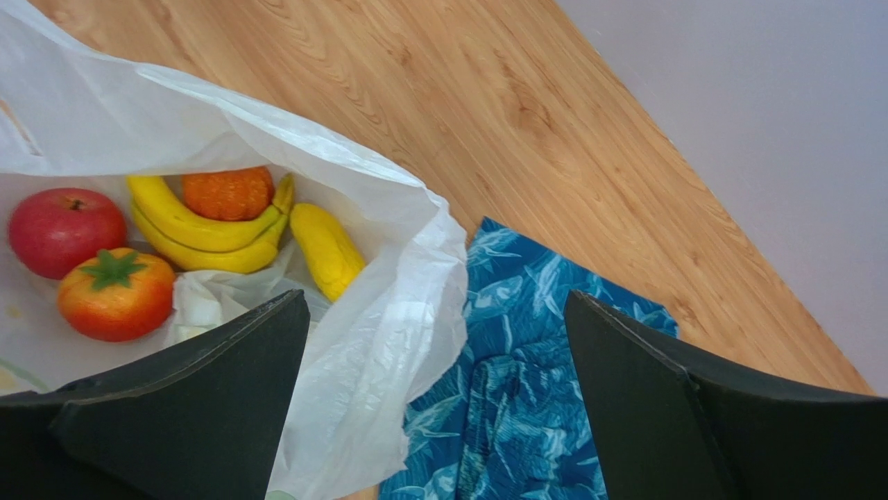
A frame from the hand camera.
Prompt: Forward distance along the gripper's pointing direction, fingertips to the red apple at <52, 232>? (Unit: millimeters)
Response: Close to 152 mm.

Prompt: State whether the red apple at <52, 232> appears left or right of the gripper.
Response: Confirmed: left.

